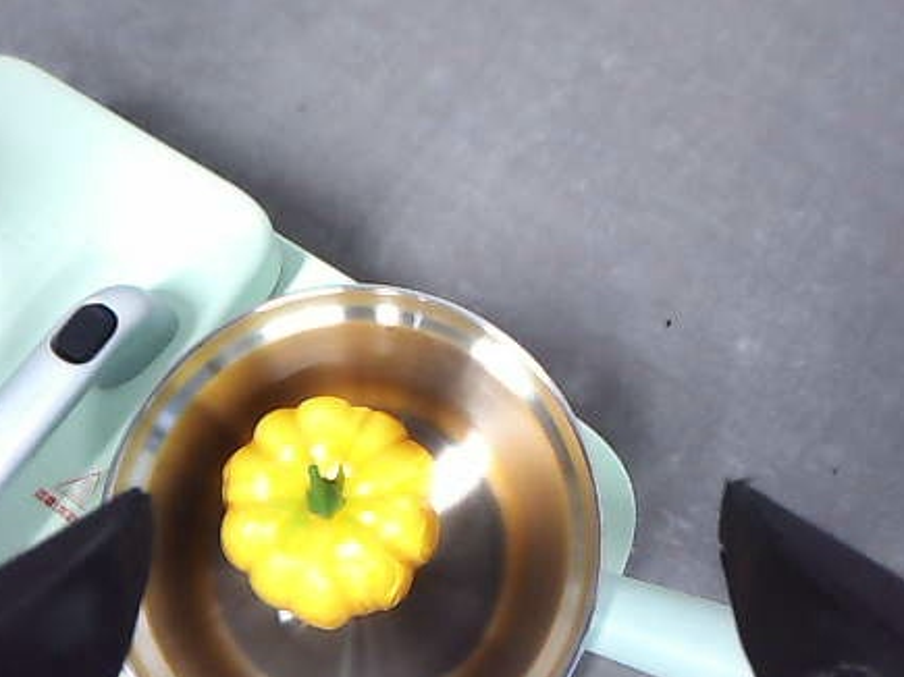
To grab the mint-green small steamer at x=23, y=212, should the gripper head left or right in the camera's view? -> Left.
Which of the two gets the larger horizontal pixel coordinate, the yellow pumpkin at x=329, y=505 or the mint-green small steamer at x=23, y=212? -> The yellow pumpkin.
